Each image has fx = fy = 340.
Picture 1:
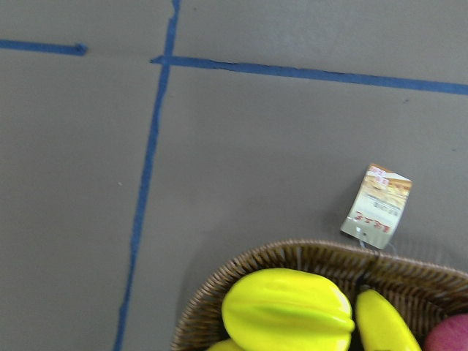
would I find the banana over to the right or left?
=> right
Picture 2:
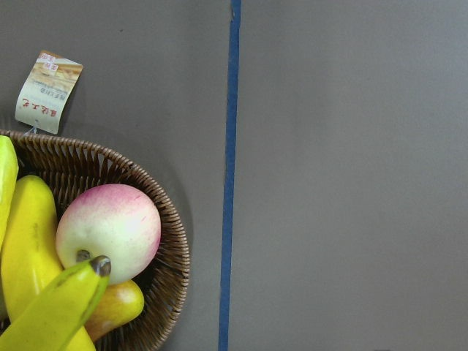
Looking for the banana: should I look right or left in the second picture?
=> left
